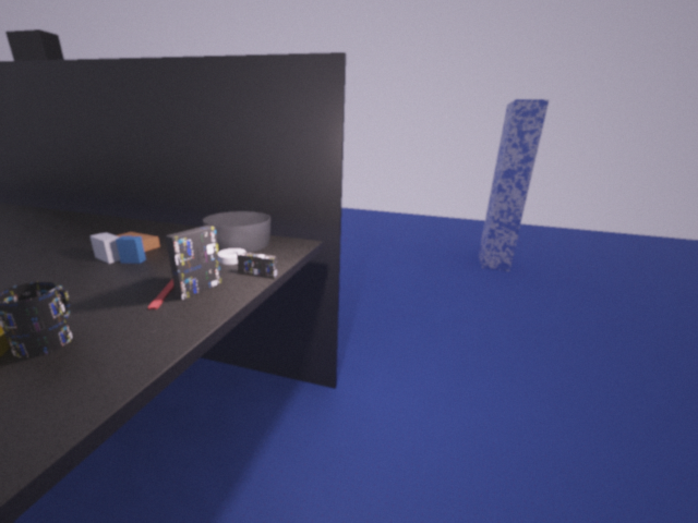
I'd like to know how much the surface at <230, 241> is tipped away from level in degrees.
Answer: Around 83 degrees
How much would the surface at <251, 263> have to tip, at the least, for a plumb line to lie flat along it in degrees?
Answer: Around 0 degrees
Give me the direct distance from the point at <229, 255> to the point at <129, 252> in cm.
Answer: Around 24.4 cm
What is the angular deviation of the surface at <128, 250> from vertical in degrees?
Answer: Around 0 degrees
